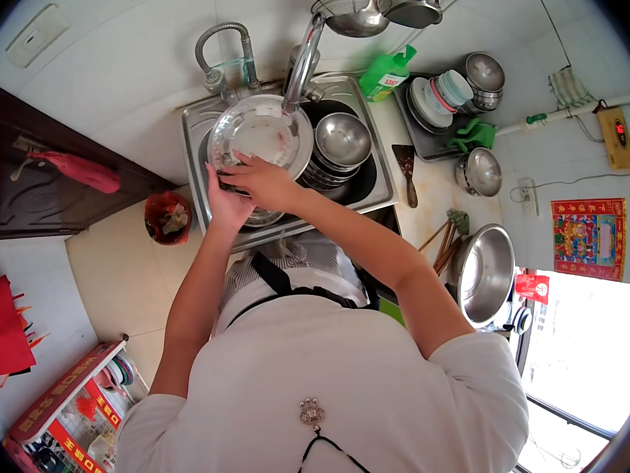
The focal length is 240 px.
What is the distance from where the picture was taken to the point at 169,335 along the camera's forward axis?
0.298 meters

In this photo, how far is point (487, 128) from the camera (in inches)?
27.15

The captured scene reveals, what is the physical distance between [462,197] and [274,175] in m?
0.752

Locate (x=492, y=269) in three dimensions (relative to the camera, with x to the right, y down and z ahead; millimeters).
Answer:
(740, 138, 801)

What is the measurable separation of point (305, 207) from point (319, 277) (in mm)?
122

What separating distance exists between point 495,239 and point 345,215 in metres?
0.760

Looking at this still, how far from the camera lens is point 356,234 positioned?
1.191 ft

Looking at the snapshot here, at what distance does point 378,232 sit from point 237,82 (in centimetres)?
50.1

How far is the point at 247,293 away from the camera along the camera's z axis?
38.1 centimetres

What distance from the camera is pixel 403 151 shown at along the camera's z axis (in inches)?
27.93

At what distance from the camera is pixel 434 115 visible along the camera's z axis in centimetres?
68.2

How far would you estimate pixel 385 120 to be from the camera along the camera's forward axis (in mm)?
687

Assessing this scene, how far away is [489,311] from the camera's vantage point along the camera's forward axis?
2.375 ft

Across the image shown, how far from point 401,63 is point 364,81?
0.485ft

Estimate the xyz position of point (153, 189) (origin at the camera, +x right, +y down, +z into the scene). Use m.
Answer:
(-0.903, -0.261, 1.113)

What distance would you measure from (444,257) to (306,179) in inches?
21.34

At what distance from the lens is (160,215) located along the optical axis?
1116mm

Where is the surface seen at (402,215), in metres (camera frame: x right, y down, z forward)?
(0.270, -0.065, 0.709)
